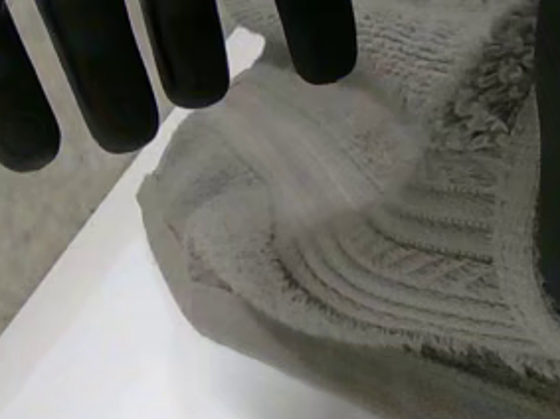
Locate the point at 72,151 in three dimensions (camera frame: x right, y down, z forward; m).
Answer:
(-0.164, -0.046, 0.618)

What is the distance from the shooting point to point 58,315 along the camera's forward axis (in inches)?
19.48

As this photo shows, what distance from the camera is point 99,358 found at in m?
0.375

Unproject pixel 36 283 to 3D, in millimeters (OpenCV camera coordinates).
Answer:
(-193, 59, 616)

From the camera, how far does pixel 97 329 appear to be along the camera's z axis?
1.339 ft

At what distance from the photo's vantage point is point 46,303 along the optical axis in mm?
546

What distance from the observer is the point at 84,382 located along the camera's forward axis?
1.221 feet

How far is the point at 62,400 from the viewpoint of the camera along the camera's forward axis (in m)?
0.383

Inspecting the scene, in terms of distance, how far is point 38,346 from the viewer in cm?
48.8

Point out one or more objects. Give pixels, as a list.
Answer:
- towel [448, 253]

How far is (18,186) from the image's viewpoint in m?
0.604
